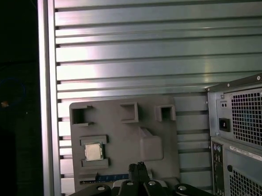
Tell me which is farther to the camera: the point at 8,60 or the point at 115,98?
the point at 8,60

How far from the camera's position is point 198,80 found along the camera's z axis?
0.374 m

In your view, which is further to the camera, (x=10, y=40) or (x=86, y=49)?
(x=10, y=40)

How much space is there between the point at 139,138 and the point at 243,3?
0.367 metres

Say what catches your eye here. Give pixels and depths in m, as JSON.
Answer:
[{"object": "cpu", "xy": [93, 151], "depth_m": 0.342}]

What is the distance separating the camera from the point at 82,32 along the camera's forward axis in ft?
1.240

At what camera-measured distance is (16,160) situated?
1.176 m

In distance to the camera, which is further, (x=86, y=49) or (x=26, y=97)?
(x=26, y=97)

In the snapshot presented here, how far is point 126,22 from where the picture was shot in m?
0.380

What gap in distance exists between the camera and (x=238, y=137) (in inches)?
11.33

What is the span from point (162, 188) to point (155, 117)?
261mm

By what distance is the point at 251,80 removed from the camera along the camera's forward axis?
0.232 m

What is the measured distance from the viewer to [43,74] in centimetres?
36.9

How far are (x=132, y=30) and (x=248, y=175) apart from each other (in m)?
0.332

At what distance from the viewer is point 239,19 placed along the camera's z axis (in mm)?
383

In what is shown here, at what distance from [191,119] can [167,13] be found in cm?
23.4

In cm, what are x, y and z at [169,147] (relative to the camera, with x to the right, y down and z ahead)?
(8.0, 10.3, 35.9)

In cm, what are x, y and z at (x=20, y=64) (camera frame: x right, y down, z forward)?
(-78.0, -24.0, 120.4)
